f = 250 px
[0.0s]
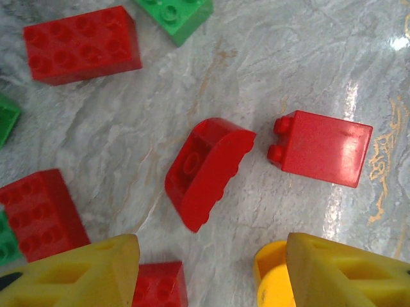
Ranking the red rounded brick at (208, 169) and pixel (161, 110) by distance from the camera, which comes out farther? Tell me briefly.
Pixel (161, 110) is deeper.
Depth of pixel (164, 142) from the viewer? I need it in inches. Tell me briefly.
6.4 in from the camera.
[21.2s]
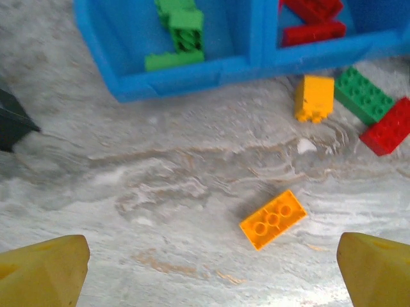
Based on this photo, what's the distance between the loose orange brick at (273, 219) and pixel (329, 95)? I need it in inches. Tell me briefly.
5.6 in or so.
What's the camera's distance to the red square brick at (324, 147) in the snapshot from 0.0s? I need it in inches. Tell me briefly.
Depth: 4.9 in.
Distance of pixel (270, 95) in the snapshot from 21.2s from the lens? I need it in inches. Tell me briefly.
Roughly 11.8 in from the viewpoint.
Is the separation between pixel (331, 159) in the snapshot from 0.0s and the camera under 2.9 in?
No
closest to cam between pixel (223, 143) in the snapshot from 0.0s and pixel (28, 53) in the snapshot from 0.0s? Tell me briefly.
Should be pixel (223, 143) in the snapshot from 0.0s.
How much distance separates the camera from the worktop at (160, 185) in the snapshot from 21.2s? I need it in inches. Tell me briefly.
11.2 in, roughly.
